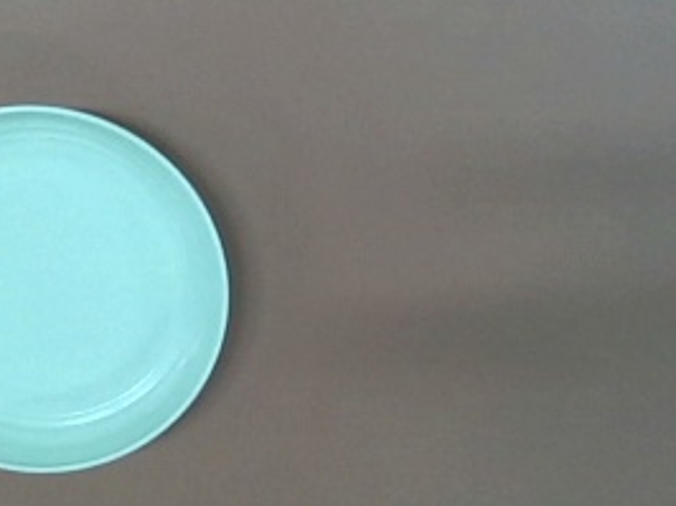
I'd like the distance from the camera to point (171,186). Measure in inches.
=> I'd estimate 19.4 inches.
Give me the depth of point (62,476). Measure in inches.
=> The camera is 21.5 inches from point (62,476).
distance camera point (242,481)
Measure in inches.
=> It's roughly 22.0 inches from the lens.
What is the true 3D distance from point (171,186) to point (92,486) (inches)?
=> They're about 7.3 inches apart.
How far does point (453,352) lie from the point of view of this shot (inches)?
=> 21.9 inches, roughly.
How far is point (512,97) located from point (453,352) (inches)?
=> 5.5 inches
Give an estimate of the distance between point (540,72) and point (62,476). Measure in inches.
=> Close to 13.3 inches.
Checking: how far is point (540,72) from my camera right now (inches)?
=> Its depth is about 20.5 inches.
